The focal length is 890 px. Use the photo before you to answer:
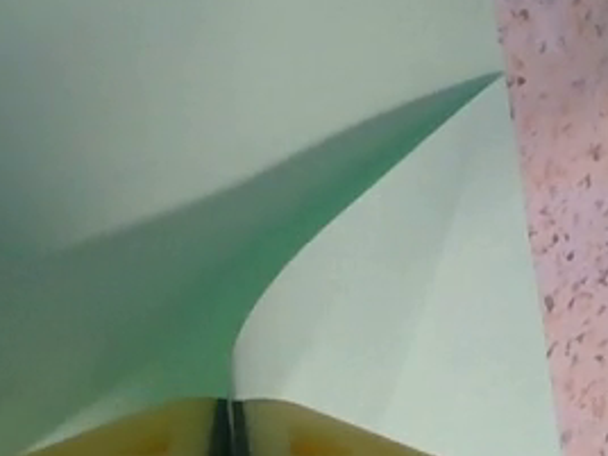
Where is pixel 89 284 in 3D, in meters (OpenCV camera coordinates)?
(-0.025, 0.006, 0.103)

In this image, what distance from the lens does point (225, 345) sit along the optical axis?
118 millimetres

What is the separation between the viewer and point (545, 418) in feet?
0.54

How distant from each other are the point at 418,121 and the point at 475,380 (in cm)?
4.7

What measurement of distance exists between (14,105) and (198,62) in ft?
0.08

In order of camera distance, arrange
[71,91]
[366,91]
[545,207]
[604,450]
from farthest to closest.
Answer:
1. [604,450]
2. [545,207]
3. [366,91]
4. [71,91]

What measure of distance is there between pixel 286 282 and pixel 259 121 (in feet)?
0.08

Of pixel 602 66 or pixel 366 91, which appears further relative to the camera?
pixel 602 66

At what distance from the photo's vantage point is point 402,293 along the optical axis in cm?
13.6

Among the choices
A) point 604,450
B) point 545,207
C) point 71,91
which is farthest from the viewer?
point 604,450

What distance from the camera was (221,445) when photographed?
0.276ft

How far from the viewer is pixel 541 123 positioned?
14.6 centimetres

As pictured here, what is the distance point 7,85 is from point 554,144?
0.306ft

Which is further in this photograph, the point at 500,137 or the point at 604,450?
the point at 604,450

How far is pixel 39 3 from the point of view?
0.09 metres

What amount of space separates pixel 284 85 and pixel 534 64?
0.05m

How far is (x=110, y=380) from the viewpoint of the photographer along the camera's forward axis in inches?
4.24

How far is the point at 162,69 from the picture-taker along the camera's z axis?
0.333ft

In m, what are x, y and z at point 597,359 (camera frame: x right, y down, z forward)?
(0.053, 0.023, 0.171)

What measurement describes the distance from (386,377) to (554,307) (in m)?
0.04

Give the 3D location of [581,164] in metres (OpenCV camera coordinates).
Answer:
(0.047, -0.011, 0.155)

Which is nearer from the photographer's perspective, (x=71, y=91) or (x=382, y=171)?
(x=71, y=91)

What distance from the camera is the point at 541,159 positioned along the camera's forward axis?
148 mm
